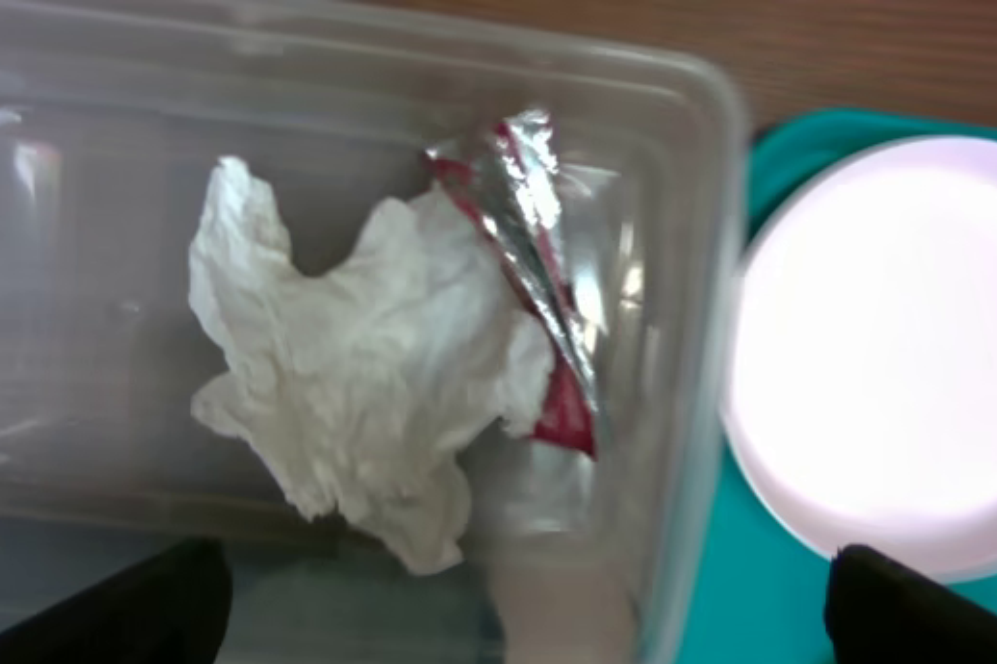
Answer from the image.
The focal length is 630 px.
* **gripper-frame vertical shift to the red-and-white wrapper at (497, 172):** 3.5 cm up
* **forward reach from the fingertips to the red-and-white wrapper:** 13.5 cm
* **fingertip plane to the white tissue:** 14.8 cm
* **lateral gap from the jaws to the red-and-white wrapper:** 1.0 cm to the left
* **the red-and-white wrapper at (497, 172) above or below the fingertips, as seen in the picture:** above
